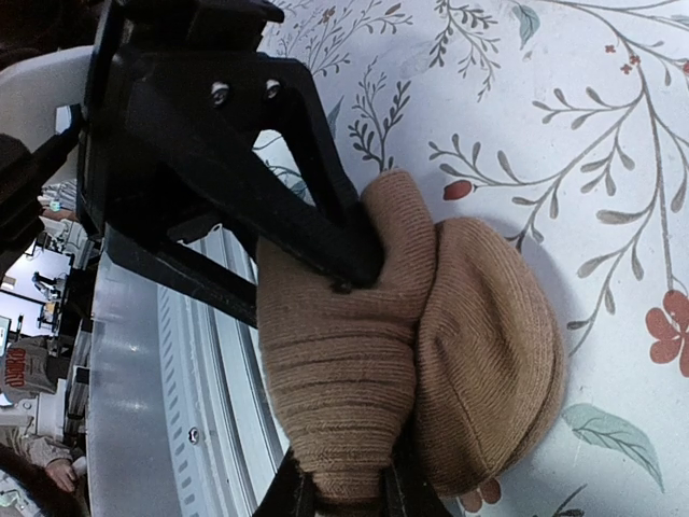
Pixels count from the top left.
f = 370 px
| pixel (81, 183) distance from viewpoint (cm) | 10.6 |
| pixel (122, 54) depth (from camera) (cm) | 7.2 |
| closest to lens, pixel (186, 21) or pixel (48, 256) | pixel (186, 21) |
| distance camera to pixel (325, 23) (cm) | 22.9 |
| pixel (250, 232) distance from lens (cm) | 13.7 |
